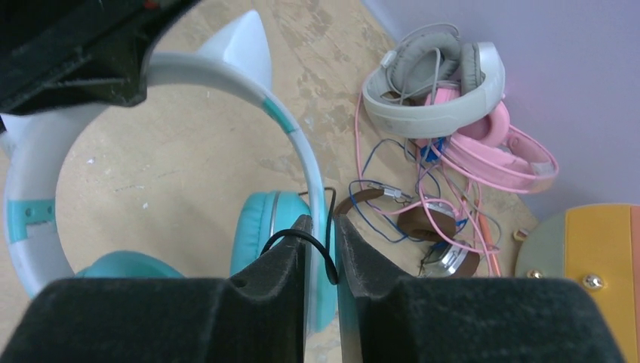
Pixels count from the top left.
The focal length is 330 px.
In order to align with the white plastic headband located at x=54, y=128, should the arm translate left or right?
Left
Can you tell how far the white plastic headband located at x=54, y=128 is from the camera? No need to be exact.
About 178 mm
